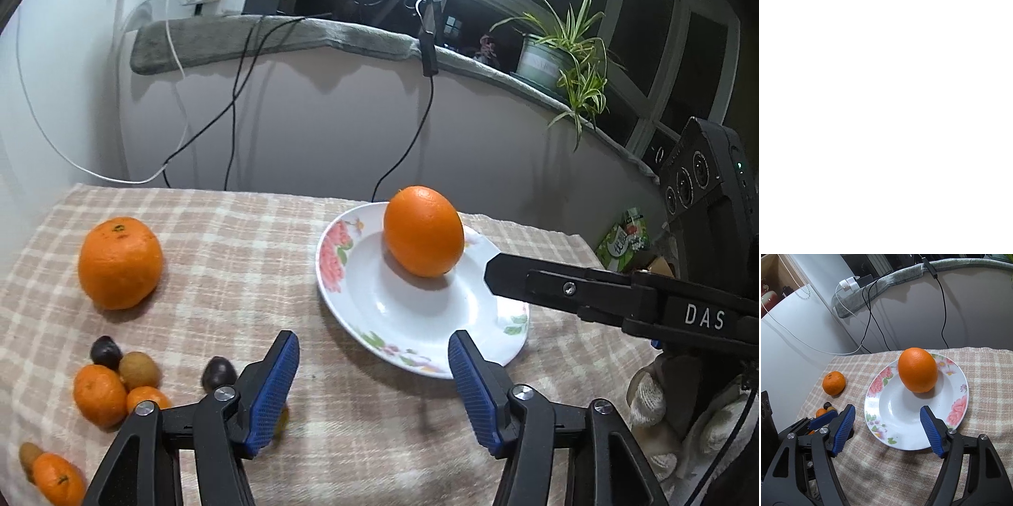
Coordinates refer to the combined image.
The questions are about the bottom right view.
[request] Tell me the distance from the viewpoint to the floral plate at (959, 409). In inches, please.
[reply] The floral plate at (959, 409) sits about 5.5 inches away.
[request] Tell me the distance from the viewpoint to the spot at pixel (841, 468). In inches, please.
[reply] The spot at pixel (841, 468) sits about 7.1 inches away.
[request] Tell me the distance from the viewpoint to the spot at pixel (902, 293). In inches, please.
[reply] The spot at pixel (902, 293) sits about 12.1 inches away.
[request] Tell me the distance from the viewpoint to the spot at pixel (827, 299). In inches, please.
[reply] The spot at pixel (827, 299) sits about 17.2 inches away.
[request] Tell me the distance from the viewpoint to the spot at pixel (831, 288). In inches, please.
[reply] The spot at pixel (831, 288) sits about 17.0 inches away.
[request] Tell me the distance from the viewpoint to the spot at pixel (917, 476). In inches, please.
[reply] The spot at pixel (917, 476) sits about 5.0 inches away.
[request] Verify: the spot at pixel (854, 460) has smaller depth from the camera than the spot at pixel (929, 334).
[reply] yes
